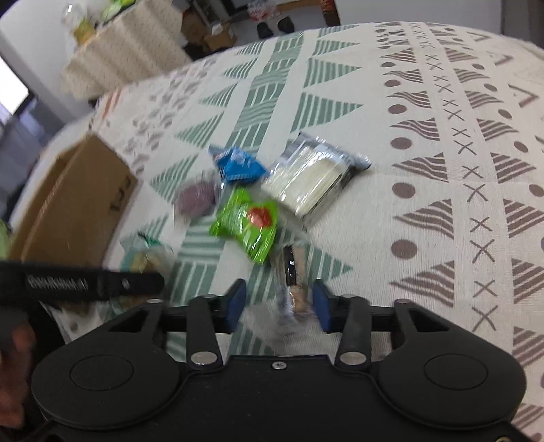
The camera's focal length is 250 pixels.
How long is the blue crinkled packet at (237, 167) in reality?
Approx. 0.044 meters.
